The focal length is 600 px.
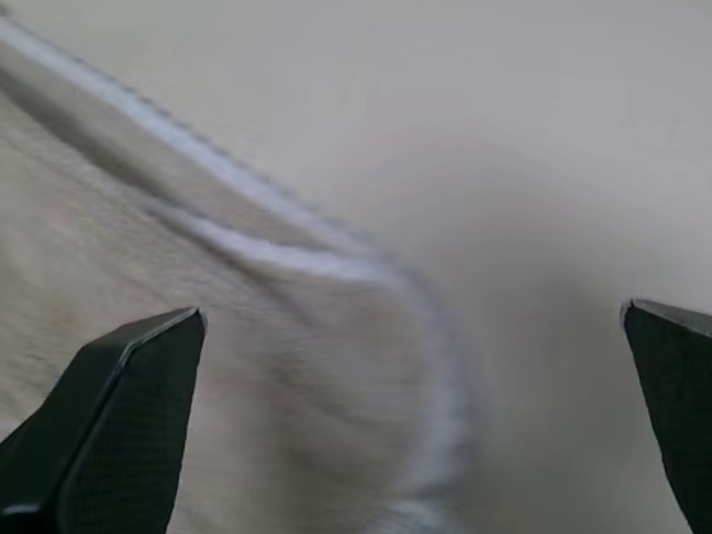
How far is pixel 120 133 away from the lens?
0.185 m

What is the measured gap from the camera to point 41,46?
0.211 m

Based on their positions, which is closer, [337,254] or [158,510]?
[158,510]

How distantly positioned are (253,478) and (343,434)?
0.021 m

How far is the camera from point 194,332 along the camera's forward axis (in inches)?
3.84

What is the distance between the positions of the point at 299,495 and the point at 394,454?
0.070 feet

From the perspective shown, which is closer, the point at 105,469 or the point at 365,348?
the point at 105,469

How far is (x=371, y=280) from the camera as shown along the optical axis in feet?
0.494

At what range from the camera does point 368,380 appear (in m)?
0.135

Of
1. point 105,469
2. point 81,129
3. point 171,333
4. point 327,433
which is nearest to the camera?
point 105,469

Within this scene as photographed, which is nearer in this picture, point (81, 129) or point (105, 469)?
point (105, 469)

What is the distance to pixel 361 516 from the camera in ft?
0.386

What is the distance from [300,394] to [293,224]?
0.049 meters

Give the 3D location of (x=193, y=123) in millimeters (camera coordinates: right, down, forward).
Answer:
(-51, -45, 187)

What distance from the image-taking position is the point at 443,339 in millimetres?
139

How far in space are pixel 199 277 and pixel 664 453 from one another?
110 millimetres

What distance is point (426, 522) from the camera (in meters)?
0.115

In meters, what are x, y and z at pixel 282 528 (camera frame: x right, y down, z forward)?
(-0.015, 0.052, 0.117)

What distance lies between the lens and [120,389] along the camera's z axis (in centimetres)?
6.8

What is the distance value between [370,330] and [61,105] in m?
0.130

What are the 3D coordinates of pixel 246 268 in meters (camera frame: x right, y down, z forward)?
(-0.028, 0.000, 0.154)

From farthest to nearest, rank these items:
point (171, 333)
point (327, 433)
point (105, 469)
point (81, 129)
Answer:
point (81, 129)
point (327, 433)
point (171, 333)
point (105, 469)
